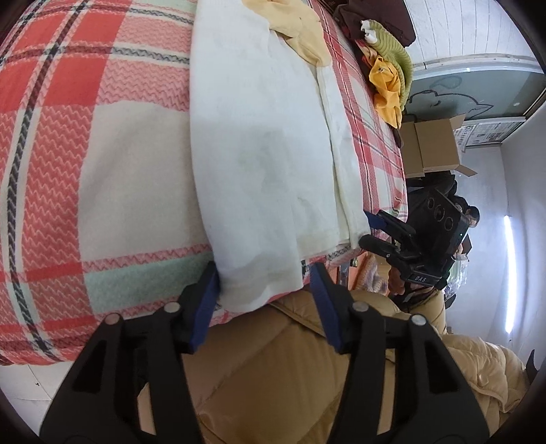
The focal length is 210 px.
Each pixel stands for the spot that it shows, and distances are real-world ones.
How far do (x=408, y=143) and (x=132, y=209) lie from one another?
150.9 cm

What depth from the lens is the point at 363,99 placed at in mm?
357

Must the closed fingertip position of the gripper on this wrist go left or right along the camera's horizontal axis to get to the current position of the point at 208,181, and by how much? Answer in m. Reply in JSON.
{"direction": "left", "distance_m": 0.033}

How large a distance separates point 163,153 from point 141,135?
0.018m

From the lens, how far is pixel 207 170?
117 millimetres

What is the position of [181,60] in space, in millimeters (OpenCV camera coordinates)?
(-59, -108, 106)

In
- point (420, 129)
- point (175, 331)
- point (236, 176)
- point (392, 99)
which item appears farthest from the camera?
point (420, 129)

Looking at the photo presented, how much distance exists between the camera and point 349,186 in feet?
0.775

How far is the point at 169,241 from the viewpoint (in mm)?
107

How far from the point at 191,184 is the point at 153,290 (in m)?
0.065

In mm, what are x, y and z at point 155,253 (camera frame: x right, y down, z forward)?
(-60, 20, 101)

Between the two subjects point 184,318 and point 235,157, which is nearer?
point 184,318

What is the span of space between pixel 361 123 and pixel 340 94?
0.102 metres

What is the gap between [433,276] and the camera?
0.194 metres

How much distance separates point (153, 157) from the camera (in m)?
0.101

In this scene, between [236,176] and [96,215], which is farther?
[236,176]

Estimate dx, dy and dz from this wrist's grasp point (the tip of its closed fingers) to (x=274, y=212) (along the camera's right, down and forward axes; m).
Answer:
(0.006, -0.038, 0.022)

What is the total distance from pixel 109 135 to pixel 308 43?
0.807 feet

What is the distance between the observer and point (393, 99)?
0.414 metres

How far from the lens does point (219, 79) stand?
0.121m

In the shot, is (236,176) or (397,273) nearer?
(236,176)

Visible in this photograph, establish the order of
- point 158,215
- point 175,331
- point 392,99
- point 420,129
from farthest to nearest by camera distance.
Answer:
point 420,129 → point 392,99 → point 158,215 → point 175,331

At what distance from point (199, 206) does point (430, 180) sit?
1948mm

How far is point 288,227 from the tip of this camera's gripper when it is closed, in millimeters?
42

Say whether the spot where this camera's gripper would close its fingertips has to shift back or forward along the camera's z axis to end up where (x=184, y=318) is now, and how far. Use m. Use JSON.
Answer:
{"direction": "back", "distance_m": 0.056}

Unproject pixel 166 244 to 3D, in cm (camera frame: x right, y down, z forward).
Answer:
(-5.5, 1.5, 10.6)

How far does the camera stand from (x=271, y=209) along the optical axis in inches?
5.97
